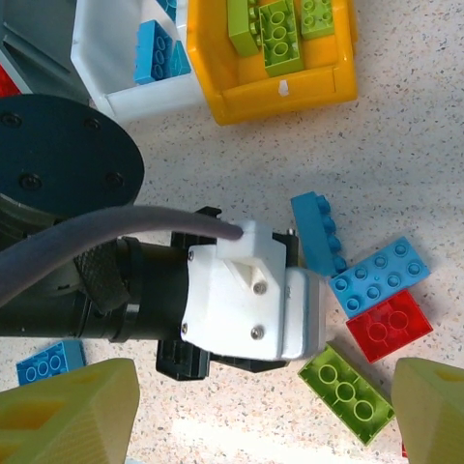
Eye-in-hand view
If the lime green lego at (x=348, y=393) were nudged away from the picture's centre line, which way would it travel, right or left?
right
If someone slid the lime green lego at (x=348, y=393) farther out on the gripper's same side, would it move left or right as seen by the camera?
right
